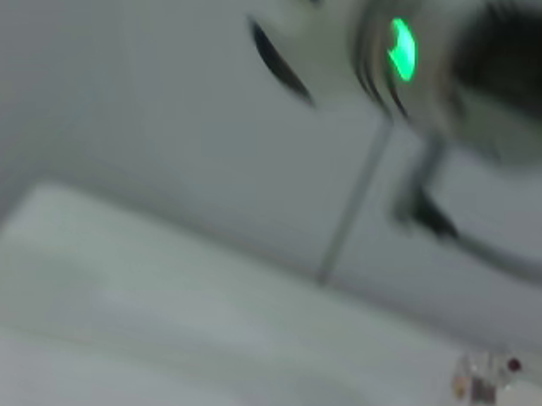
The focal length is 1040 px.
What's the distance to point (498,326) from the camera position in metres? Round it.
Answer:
0.79
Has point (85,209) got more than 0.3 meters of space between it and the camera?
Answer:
yes
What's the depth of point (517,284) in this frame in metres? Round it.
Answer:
0.78
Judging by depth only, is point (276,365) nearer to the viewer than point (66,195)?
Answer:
yes
